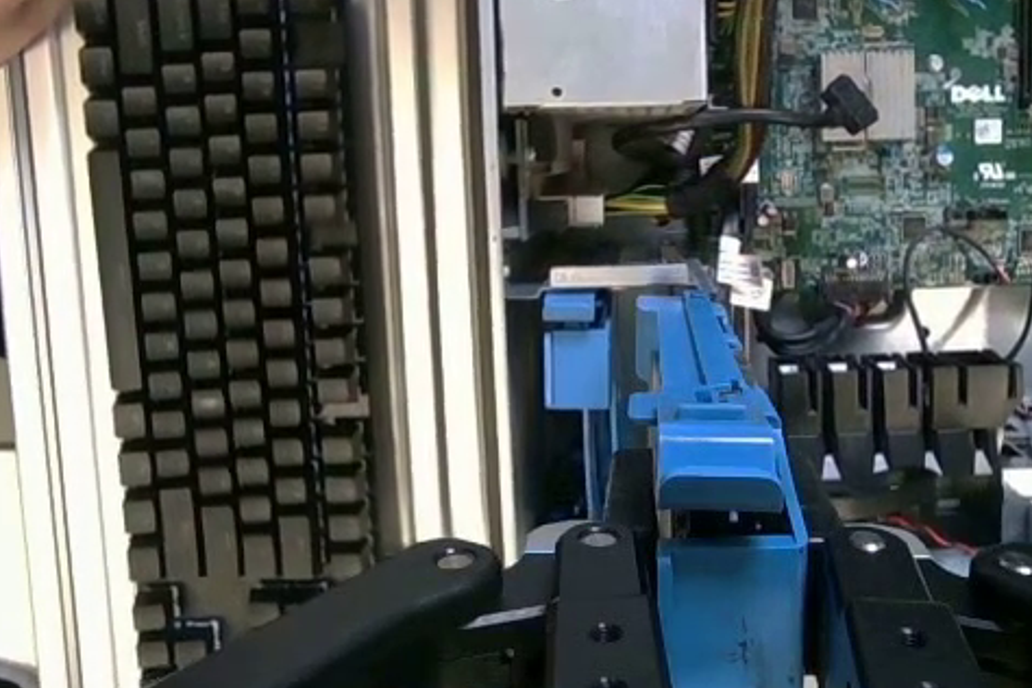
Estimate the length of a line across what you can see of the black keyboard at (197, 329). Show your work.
True span ≈ 12.1 cm
Endpoints: (108, 337), (360, 317)
Span in pixels = √((360 - 108)² + (337 - 317)²) = 253 px
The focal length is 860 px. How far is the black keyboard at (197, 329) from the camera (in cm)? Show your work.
Distance = focal length × true span / span in pixels = 860 × 12.1 / 253 = 41.1 cm
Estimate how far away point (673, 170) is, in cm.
40.7
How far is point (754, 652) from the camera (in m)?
0.113
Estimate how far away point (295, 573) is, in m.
0.413
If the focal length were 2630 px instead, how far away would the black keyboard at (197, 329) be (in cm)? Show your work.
Distance = focal length × true span / span in pixels = 2630 × 12.1 / 253 = 125.8 cm
